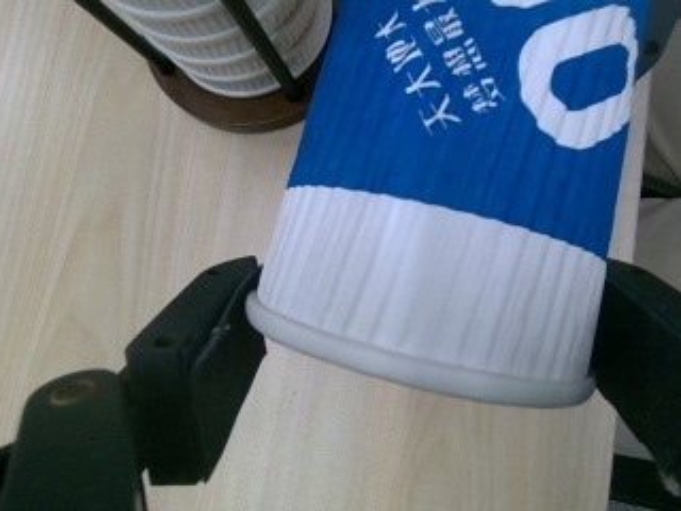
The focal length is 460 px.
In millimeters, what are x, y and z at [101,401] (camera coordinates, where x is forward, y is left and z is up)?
(64, 32, -19)

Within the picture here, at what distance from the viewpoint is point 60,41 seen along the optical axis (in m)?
0.24

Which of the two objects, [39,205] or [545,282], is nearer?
[545,282]

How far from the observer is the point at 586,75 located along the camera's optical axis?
0.07 metres

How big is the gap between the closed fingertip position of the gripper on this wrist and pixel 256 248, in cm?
12.2

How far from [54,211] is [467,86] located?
23.2 cm

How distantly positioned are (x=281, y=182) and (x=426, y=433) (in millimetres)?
132

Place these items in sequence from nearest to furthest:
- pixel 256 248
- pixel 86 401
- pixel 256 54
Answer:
pixel 86 401
pixel 256 54
pixel 256 248

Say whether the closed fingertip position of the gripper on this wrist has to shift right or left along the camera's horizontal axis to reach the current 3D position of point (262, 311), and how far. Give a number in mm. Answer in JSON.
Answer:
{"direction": "left", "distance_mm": 31}

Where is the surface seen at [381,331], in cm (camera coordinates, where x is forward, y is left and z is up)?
(6.6, -0.6, -1.1)

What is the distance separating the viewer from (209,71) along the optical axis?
0.19m

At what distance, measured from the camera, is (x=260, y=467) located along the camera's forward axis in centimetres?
21.0

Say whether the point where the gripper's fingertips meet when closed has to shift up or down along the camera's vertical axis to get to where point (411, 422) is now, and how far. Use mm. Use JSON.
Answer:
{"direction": "down", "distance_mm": 66}

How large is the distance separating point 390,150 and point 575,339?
4.1 cm

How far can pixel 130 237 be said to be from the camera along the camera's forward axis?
22.9 centimetres

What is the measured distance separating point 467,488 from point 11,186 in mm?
260

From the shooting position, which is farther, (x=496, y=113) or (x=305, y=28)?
(x=305, y=28)

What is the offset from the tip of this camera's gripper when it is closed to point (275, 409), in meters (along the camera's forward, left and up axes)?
(0.099, 0.047, -0.062)

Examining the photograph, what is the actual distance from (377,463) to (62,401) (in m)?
0.17

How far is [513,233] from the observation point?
0.217ft

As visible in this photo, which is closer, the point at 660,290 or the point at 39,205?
the point at 660,290

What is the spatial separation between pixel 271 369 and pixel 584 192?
17.2 cm

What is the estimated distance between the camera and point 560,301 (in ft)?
0.22

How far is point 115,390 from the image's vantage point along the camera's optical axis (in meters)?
0.07

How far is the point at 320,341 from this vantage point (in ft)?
0.23

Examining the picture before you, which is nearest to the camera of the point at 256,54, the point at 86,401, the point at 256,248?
the point at 86,401

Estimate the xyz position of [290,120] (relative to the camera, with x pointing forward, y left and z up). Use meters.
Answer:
(0.217, 0.023, 0.063)
